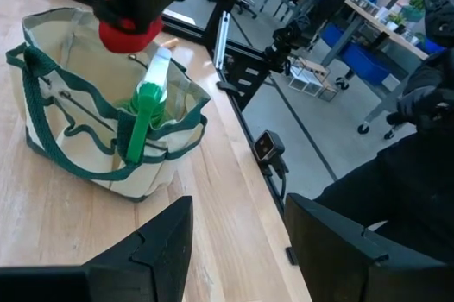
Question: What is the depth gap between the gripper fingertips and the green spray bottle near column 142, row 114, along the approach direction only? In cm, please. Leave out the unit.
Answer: 11.0

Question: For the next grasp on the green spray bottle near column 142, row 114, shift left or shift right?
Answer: left

